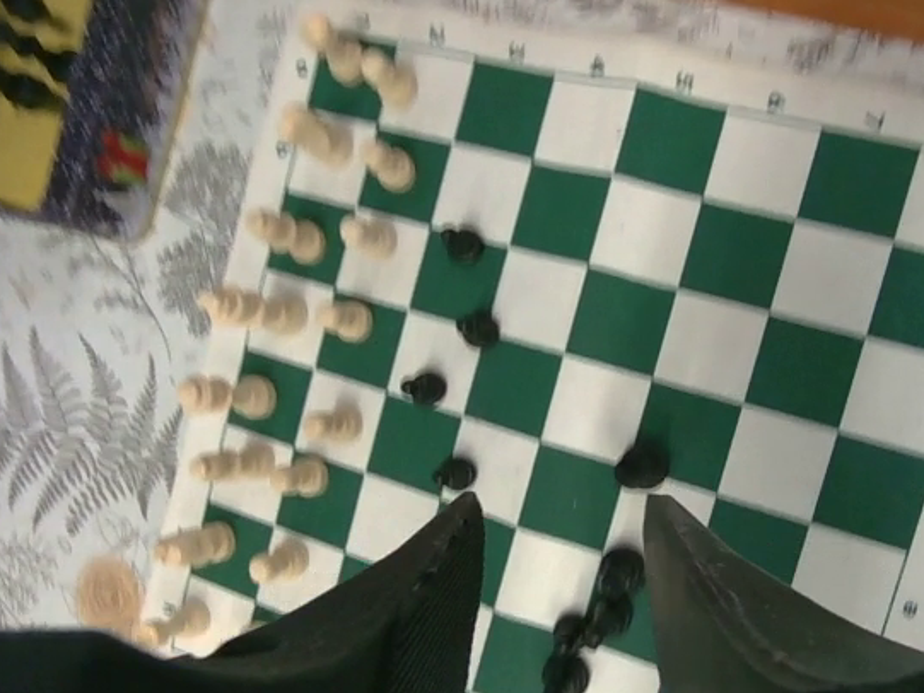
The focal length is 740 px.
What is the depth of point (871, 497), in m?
0.279
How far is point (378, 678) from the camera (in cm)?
6.7
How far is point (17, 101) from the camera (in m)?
0.357
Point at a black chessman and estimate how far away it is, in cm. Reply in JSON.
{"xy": [21, 89], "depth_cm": 35.4}
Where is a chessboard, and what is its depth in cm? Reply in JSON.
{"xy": [760, 277], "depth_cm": 28.8}
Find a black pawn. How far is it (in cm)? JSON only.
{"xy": [644, 465], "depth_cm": 29.1}
